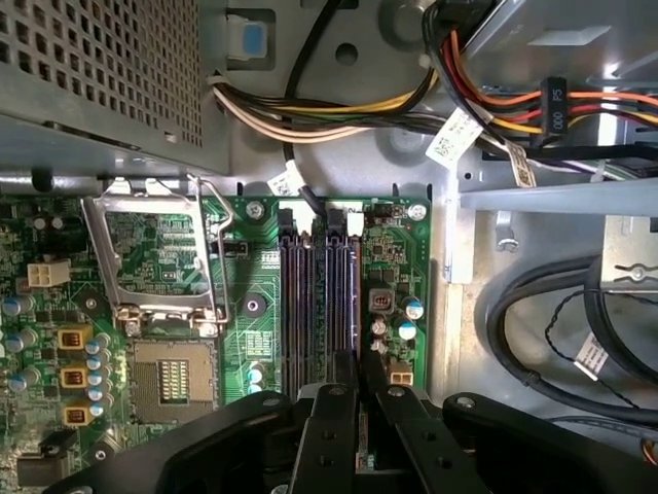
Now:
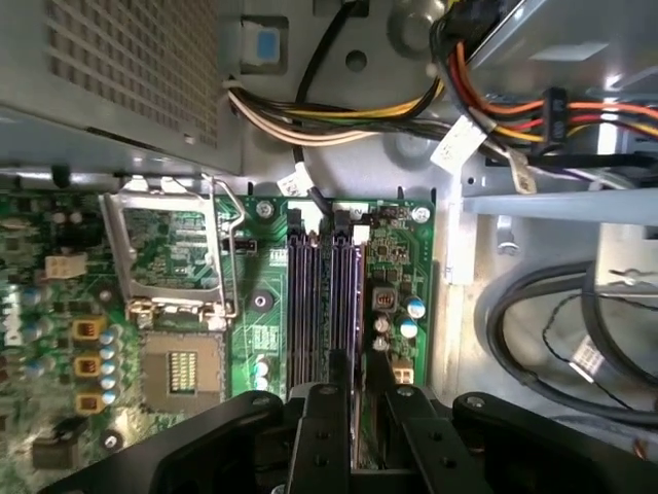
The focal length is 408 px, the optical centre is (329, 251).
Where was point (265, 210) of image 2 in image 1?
[256, 211]
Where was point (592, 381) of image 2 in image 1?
[597, 379]
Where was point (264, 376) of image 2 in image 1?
[258, 383]
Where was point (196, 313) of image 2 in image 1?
[186, 319]
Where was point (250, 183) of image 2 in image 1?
[239, 183]
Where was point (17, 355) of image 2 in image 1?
[1, 368]
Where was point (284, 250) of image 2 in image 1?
[276, 252]
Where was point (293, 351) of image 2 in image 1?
[288, 356]
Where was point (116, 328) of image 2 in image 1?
[103, 337]
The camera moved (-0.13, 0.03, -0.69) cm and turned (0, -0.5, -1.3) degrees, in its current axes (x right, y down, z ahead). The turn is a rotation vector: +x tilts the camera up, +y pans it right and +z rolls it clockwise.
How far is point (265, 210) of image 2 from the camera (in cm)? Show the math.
Same point in image 1: (256, 211)
Lens distortion: small
Without the rotation = (256, 211) rotated by (0, 0.5, 1.3) degrees = (261, 209)
Parallax in x = 261 − 265 = -4 px, too small to triangulate
Estimated depth ≈ 18.7 cm
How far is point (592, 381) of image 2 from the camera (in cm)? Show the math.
Same point in image 1: (597, 379)
Lens distortion: small
Without the rotation = (597, 379) rotated by (0, 0.5, 1.3) degrees = (599, 386)
Parallax in x = 599 − 592 = 7 px, too small to triangulate
Estimated depth ≈ 20.0 cm
